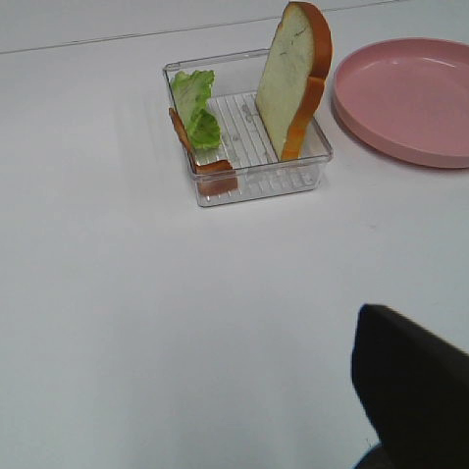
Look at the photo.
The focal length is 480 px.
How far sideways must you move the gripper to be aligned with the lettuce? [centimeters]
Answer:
right by 2.7 cm
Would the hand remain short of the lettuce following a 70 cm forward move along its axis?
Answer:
no
